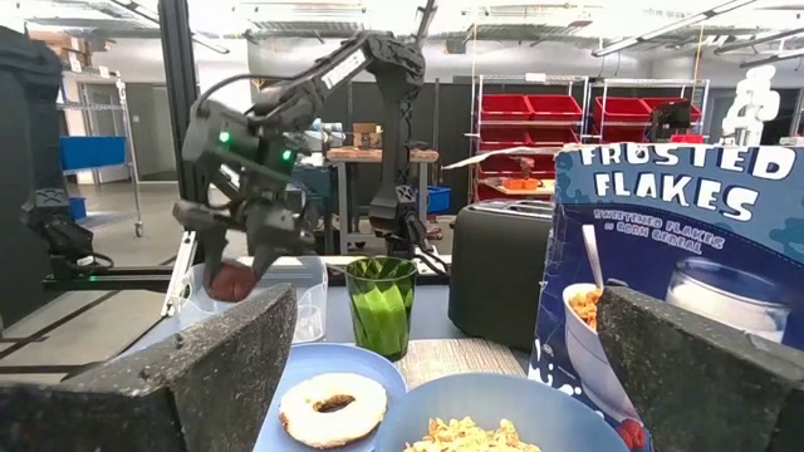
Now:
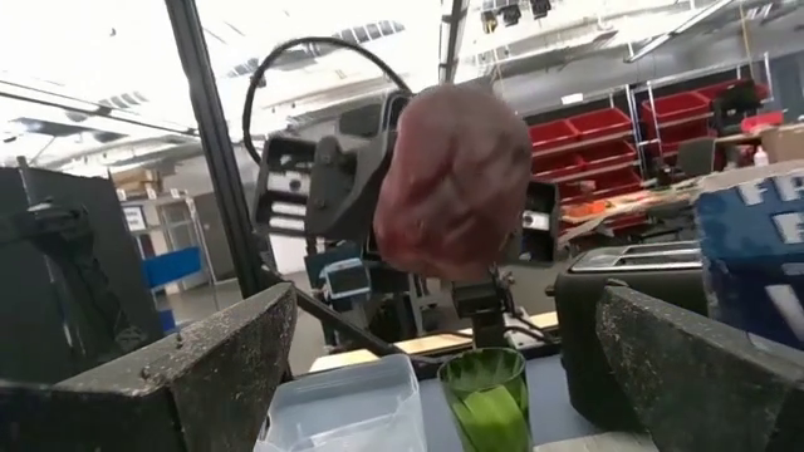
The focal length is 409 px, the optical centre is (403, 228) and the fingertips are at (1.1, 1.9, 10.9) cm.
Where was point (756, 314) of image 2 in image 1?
[574, 245]
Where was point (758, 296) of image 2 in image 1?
[577, 232]
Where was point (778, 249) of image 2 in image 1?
[593, 199]
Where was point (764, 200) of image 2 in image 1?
[593, 162]
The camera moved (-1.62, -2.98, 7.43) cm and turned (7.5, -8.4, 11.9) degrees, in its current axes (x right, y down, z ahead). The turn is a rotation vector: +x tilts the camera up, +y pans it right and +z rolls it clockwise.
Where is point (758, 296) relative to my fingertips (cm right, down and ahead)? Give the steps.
Same point in image 1: (577, 232)
Lens distortion: small
Without the rotation = (577, 232) rotated by (-7.5, 8.4, -11.9) degrees = (656, 242)
Disparity in x = 656 - 758 = -102 px
Pixels from centre = 656 - 403 = 253 px
Depth = (focal length * move right - pixels from centre * move ahead) / disparity = (409 * (-1.62) - 253 * 7.43) / (-102) = (-662.58 - 1879.79) / (-102) = -2542.37 / (-102) = 24.9 cm
Right of the camera ≈ 22.0 cm
Down from the camera ≈ 4.3 cm
Offset = (right, down, depth) - fingertips = (22.0, 4.3, 24.9) - (1.1, 1.9, 10.9) = (20.9, 2.4, 14.0) cm
Between the fingers? no
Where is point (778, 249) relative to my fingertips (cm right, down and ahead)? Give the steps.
Same point in image 1: (593, 199)
Lens distortion: small
Without the rotation = (593, 199) rotated by (-7.5, 8.4, -11.9) degrees = (664, 204)
Disparity in x = 664 - 778 = -114 px
Pixels from centre = 664 - 403 = 261 px
Depth = (focal length * move right - pixels from centre * move ahead) / disparity = (409 * (-1.62) - 261 * 7.43) / (-114) = (-662.58 - 1939.23) / (-114) = -2601.81 / (-114) = 22.8 cm
Right of the camera ≈ 21.2 cm
Down from the camera ≈ 1.2 cm
Offset = (right, down, depth) - fingertips = (21.2, 1.2, 22.8) - (1.1, 1.9, 10.9) = (20.1, -0.7, 11.9) cm
Between the fingers? no
